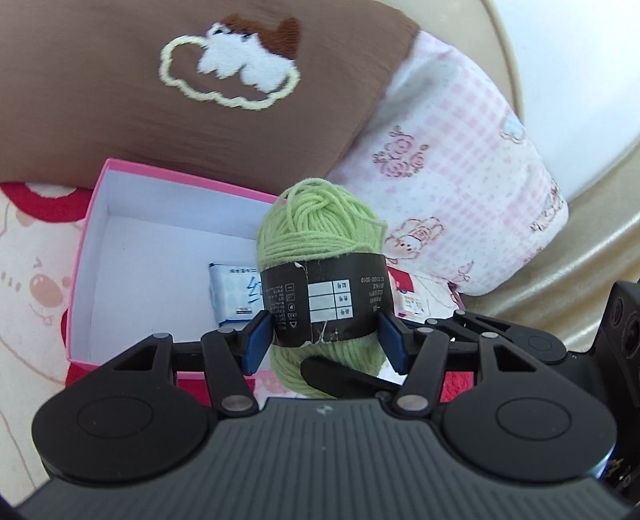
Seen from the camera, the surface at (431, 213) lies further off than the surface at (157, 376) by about 44.3 cm.
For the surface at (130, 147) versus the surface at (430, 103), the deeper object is the surface at (430, 103).
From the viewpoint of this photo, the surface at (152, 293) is 31.9 cm away.
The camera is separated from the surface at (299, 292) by 13.5 cm.
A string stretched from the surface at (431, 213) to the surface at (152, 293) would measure 45.6 cm.
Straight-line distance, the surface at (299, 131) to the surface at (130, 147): 20.3 cm.
